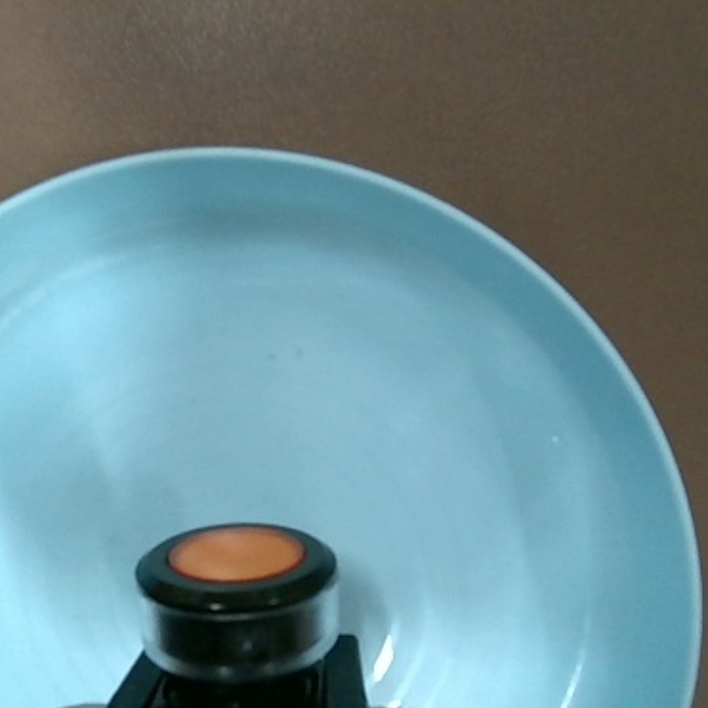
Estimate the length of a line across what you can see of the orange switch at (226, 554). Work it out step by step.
Real size ≈ 2.4 cm
Edges: (170, 554), (304, 554)
Size in pixels = 304 - 170 = 134 px
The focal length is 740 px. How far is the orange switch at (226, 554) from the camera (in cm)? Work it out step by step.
Distance = focal length · real size / size in pixels = 740 · 2.4 / 134 = 13.3 cm
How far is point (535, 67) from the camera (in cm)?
14.7
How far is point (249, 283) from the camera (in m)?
0.152
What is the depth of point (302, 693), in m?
0.122
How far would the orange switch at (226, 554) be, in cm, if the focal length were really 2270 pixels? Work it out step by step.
Distance = focal length · real size / size in pixels = 2270 · 2.4 / 134 = 40.7 cm
